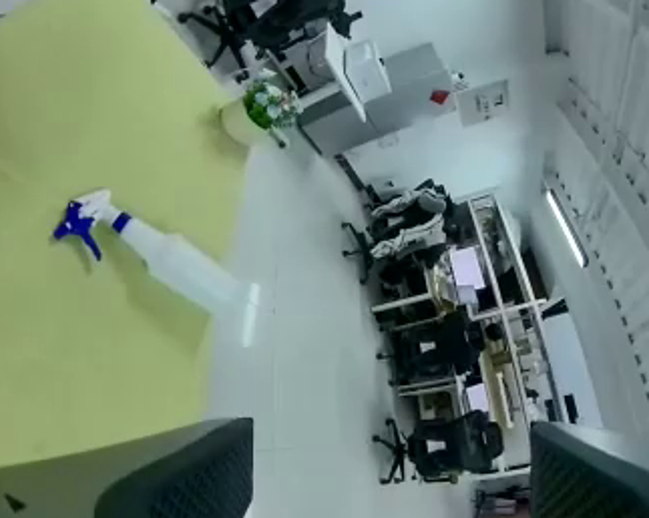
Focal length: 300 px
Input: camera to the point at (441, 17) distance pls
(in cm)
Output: It's 220.3 cm away.
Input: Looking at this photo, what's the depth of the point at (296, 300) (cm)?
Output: Somewhere near 211.4 cm.
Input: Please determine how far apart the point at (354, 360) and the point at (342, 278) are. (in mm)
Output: approx 758 mm
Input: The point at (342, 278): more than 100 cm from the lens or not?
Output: Yes.
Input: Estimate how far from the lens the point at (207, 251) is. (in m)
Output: It's 0.625 m away.
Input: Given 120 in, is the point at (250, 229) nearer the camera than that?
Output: Yes.
